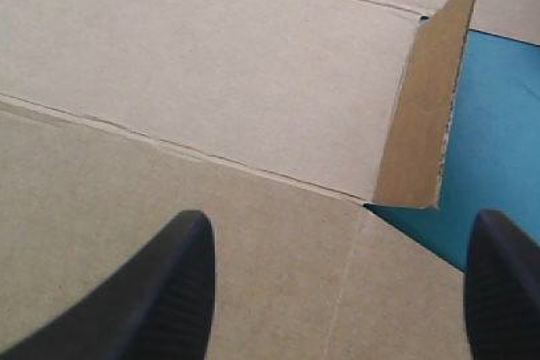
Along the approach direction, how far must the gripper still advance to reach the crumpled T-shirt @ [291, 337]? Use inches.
I'd need a view that shows the crumpled T-shirt, and this one doesn't.
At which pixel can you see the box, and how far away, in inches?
[173, 36], 13.8 inches
